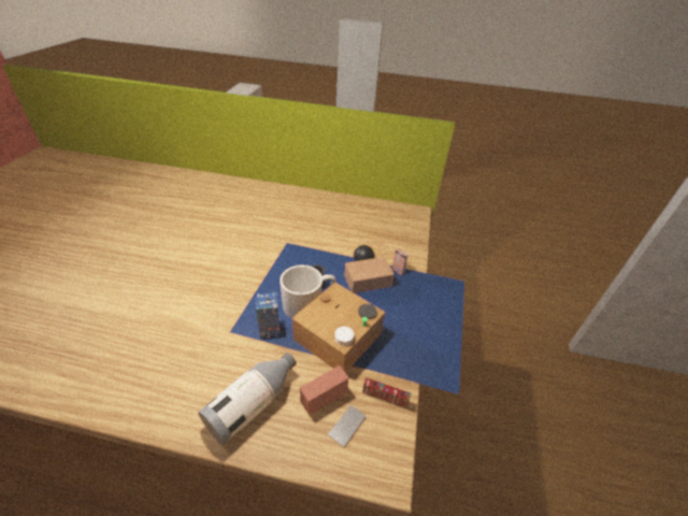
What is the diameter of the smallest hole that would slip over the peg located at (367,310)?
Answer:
3.9 cm
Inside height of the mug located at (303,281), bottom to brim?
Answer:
8.5 cm
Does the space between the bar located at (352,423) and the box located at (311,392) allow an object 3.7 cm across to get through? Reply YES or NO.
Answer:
NO
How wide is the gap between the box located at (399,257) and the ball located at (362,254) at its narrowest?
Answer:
4.8 cm
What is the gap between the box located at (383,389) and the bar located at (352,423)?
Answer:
3.4 cm
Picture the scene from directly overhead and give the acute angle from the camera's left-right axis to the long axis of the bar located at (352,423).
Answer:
54 degrees
